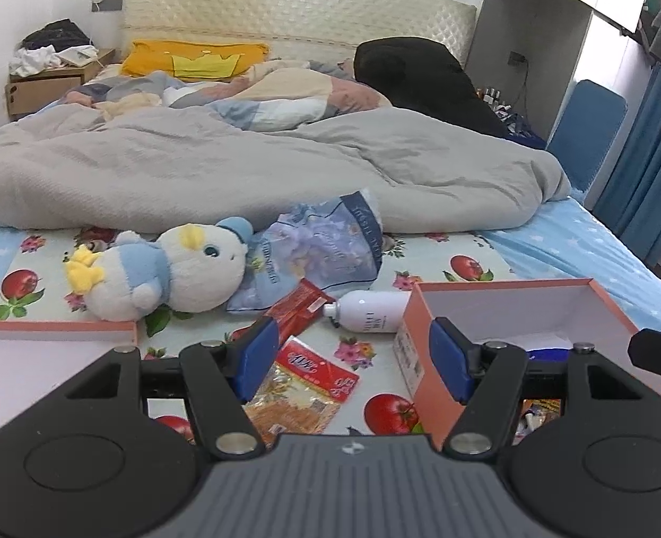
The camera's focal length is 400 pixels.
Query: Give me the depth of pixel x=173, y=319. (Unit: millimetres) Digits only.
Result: 510
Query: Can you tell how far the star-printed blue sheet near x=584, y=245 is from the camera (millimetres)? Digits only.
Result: 885
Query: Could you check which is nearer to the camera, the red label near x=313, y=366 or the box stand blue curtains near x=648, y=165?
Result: red label
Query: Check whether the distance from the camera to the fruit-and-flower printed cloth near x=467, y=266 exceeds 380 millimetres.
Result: Yes
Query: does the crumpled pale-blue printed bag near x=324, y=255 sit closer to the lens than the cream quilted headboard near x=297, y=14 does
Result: Yes
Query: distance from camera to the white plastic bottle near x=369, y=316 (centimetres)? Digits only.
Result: 52.7
